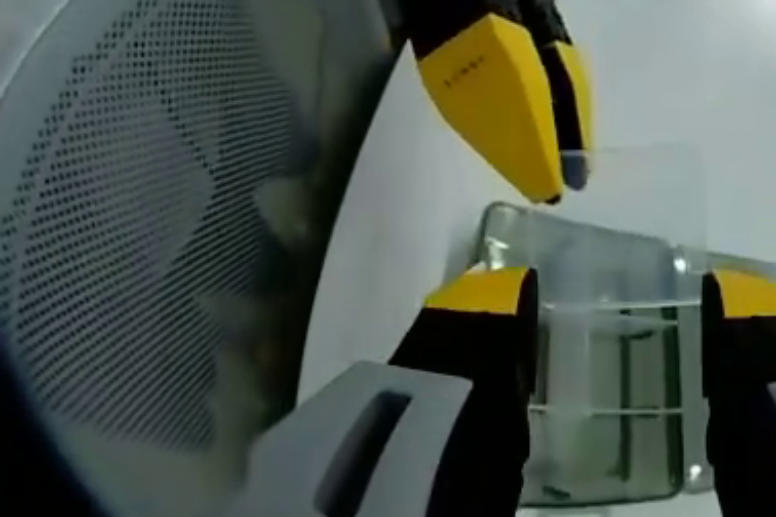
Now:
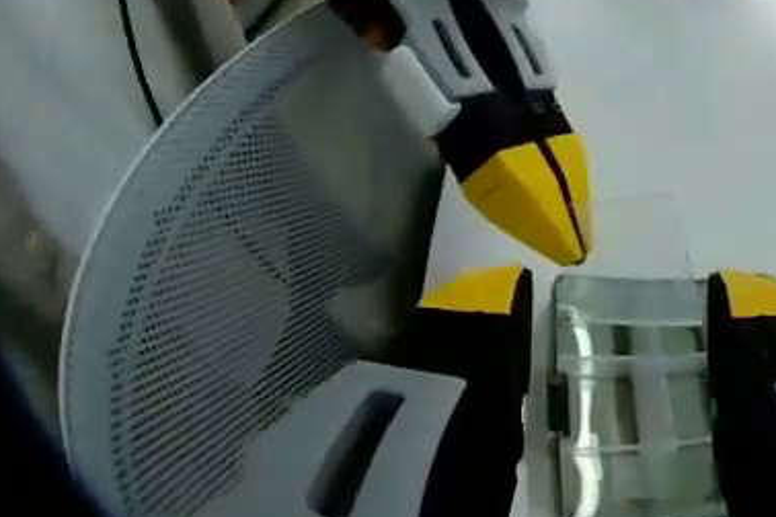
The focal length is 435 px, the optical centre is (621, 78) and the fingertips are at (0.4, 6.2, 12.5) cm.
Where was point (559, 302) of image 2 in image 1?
[488, 233]
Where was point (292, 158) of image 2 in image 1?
[238, 22]
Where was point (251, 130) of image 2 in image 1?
out of view
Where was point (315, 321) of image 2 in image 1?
[238, 211]
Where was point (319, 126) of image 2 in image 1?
out of view
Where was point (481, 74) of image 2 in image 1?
out of view
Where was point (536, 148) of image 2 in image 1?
[532, 44]
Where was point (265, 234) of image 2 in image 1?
[194, 101]
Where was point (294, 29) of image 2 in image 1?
out of view
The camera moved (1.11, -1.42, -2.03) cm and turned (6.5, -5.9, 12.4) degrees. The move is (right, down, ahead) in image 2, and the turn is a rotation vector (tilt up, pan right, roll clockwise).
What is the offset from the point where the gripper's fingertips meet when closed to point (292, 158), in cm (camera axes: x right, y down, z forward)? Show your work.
Same point in image 1: (238, 22)
Lens distortion: too large to triangulate
Depth ~ 18.6 cm
Right of the camera ~ -18.1 cm
Down from the camera ~ 4.4 cm
Offset = (right, down, depth) - fingertips = (-18.1, 4.4, 18.6) - (0.4, 6.2, 12.5) = (-18.5, -1.8, 6.1) cm
Between the fingers? no
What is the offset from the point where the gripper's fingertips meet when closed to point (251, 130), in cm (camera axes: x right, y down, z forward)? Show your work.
Same point in image 1: out of view, so can't triangulate
Depth ~ 16.0 cm
Right of the camera ~ -18.8 cm
Down from the camera ~ 2.6 cm
Offset = (right, down, depth) - fingertips = (-18.8, 2.6, 16.0) - (0.4, 6.2, 12.5) = (-19.2, -3.6, 3.5) cm
Between the fingers? no
